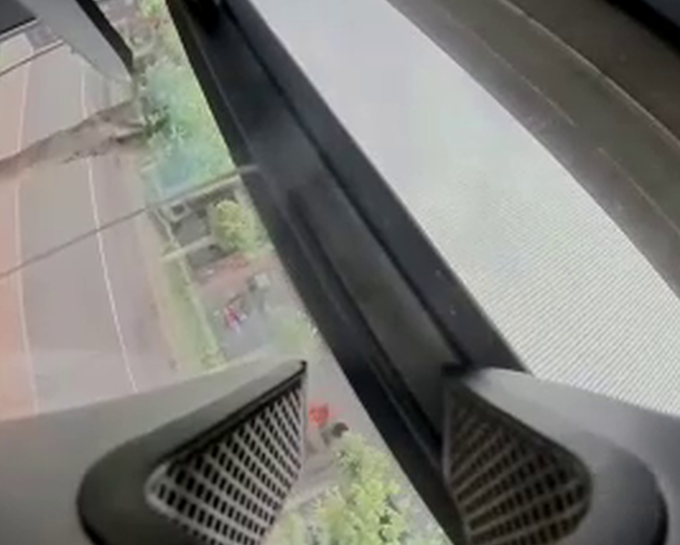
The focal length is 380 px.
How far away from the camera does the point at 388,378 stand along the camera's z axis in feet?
0.40

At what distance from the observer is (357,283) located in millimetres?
127

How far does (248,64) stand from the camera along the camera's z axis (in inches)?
5.81

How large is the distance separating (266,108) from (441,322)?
4.07 inches

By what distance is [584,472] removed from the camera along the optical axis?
62 millimetres

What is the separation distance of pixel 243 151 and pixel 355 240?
0.06 meters

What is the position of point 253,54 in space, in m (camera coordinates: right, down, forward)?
(-0.040, -0.094, 0.149)

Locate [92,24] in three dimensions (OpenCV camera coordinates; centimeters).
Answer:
(-12.0, -10.8, 13.9)

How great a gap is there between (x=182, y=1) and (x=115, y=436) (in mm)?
204

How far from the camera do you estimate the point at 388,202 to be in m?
0.13

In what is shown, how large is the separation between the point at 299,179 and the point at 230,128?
0.125ft

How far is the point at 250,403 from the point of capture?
9.3 cm

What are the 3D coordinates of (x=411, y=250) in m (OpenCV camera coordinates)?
(0.023, -0.007, 0.124)

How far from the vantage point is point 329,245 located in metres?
0.13

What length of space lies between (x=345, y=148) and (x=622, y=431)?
4.54 inches

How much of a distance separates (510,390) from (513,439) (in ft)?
0.04

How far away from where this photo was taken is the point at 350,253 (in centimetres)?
12.8

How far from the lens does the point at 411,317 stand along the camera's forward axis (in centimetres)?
12.3
